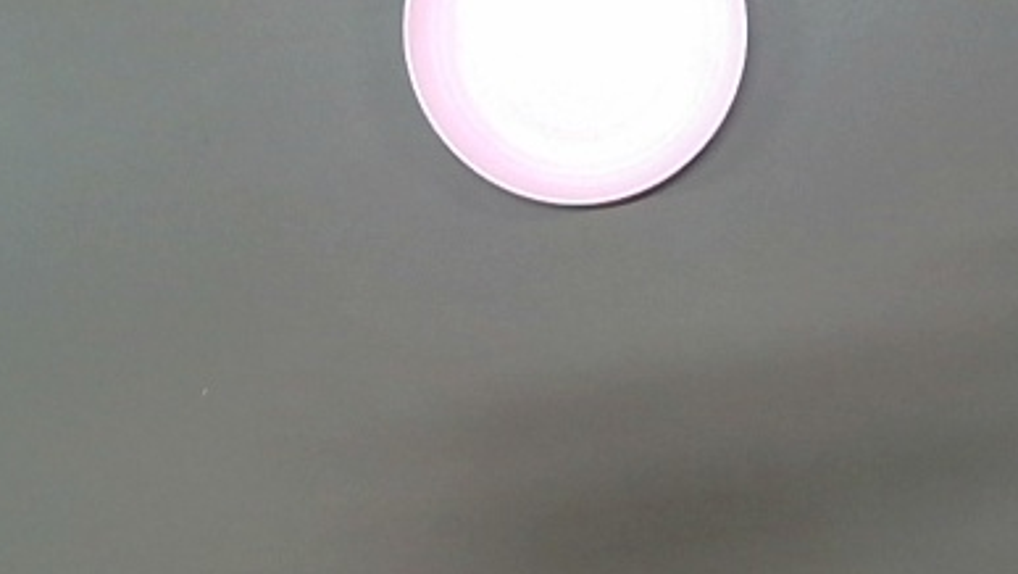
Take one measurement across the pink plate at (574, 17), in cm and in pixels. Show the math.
True span ≈ 19.7 cm
Edge pixels: (406, 30), (745, 30)
Span in pixels = 745 − 406 = 339 px
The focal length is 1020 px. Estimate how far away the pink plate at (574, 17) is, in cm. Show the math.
Depth = focal length × true span / span in pixels = 1020 × 19.7 / 339 = 59.3 cm
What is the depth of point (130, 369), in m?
0.644
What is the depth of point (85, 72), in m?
0.620
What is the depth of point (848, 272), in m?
0.622
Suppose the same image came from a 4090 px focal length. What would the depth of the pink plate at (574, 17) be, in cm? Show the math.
Depth = focal length × true span / span in pixels = 4090 × 19.7 / 339 = 237.7 cm
